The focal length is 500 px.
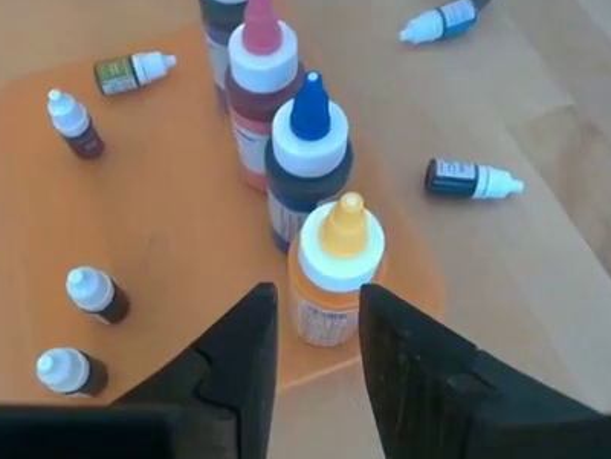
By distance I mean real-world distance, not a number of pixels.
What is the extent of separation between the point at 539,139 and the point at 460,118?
4.6 centimetres

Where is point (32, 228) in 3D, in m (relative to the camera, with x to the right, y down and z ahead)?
(-0.149, 0.000, 0.262)

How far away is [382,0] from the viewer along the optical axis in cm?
33.5

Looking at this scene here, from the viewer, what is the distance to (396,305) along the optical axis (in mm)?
95

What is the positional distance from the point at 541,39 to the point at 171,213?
0.256 m

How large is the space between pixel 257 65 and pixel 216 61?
79 millimetres

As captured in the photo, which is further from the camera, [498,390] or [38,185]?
[38,185]

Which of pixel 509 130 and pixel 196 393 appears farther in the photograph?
pixel 509 130

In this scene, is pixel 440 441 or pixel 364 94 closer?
pixel 440 441

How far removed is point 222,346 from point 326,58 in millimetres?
271

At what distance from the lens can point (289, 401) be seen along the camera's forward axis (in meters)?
0.231

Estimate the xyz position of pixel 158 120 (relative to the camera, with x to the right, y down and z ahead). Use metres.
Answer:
(-0.088, -0.065, 0.292)

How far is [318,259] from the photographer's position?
159mm

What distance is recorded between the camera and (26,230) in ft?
0.858

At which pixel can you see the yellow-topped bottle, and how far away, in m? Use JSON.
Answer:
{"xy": [332, 271], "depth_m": 0.158}

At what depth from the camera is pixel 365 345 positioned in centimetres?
10.1

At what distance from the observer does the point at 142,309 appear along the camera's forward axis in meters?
0.246

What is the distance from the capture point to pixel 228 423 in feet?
0.160
